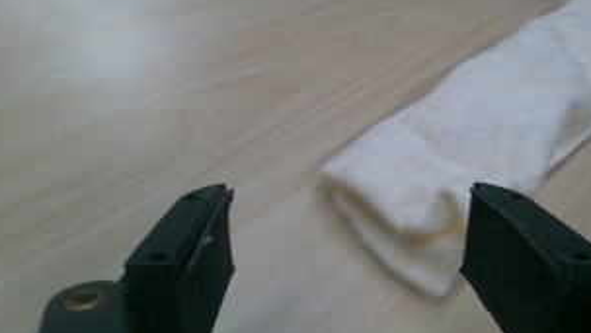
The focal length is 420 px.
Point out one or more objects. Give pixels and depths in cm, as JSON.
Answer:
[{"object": "cloth", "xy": [502, 129], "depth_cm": 19.5}]

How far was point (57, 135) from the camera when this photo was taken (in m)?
0.17

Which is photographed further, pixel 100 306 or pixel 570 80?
pixel 570 80

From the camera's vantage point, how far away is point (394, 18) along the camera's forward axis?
0.27 metres

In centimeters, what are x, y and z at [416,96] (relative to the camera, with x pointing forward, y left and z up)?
(22.6, -6.5, 3.7)

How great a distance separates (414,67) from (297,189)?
0.385 ft

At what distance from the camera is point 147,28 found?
0.23 m

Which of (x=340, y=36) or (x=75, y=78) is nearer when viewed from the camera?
(x=75, y=78)

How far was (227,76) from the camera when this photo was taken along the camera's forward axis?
0.21 metres

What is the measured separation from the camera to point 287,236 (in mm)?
160

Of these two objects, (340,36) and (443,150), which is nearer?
(443,150)

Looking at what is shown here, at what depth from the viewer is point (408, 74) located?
0.24 metres

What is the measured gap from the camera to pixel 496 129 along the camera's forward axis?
19.5 centimetres

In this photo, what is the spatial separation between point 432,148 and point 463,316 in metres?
0.07

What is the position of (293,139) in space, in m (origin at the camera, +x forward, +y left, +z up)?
(0.193, 0.001, 0.012)

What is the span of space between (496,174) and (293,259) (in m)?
0.10

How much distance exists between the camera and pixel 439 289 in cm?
15.3

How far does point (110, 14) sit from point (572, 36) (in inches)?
10.61
